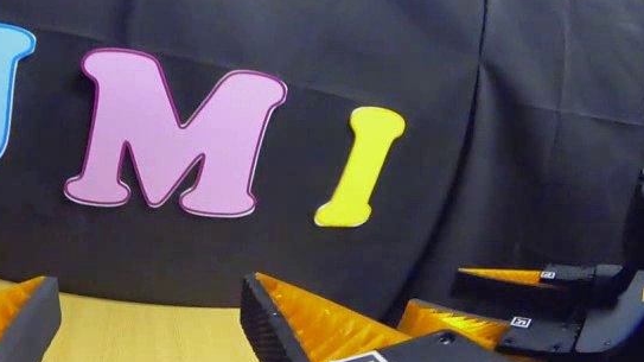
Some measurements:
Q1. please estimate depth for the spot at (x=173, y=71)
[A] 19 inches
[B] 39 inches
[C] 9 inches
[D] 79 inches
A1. A

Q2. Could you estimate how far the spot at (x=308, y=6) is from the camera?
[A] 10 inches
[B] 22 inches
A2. B

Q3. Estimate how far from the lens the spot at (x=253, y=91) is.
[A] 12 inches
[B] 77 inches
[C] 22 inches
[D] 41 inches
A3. C

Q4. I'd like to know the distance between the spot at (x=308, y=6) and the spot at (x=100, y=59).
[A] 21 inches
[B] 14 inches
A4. B

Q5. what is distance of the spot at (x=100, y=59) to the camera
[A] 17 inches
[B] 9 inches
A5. A

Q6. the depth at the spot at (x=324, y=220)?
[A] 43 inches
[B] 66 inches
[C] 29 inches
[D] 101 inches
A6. C

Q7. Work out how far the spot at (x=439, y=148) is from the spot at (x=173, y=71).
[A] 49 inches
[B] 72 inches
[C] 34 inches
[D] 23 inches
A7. D

